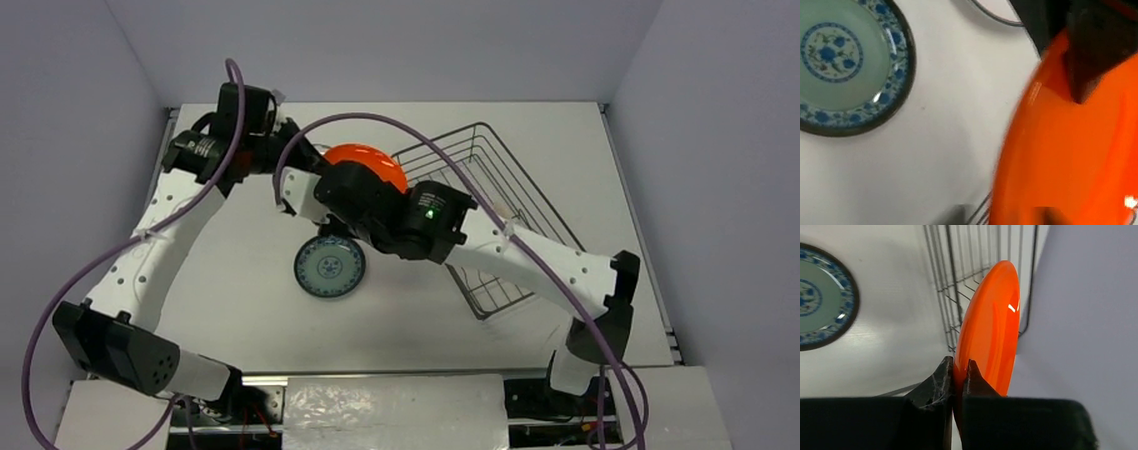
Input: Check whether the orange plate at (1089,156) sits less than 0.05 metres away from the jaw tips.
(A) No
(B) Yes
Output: A
